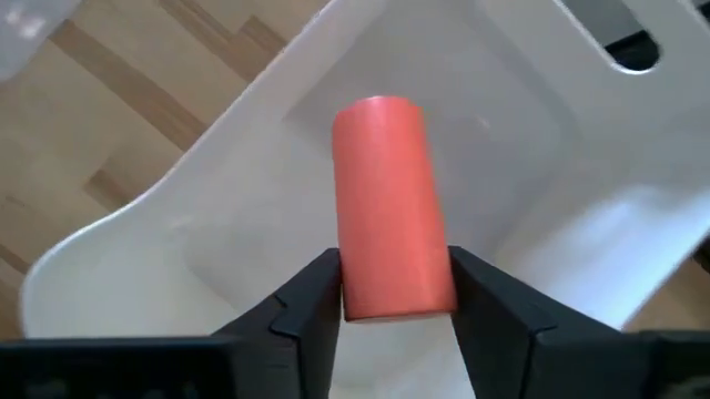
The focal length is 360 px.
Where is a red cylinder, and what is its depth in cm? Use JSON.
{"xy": [397, 280], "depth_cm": 8.6}
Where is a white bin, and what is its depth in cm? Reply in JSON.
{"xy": [570, 137], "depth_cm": 18.1}
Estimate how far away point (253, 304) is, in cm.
17.6
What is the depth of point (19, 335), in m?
0.166
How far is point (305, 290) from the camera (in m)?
0.076
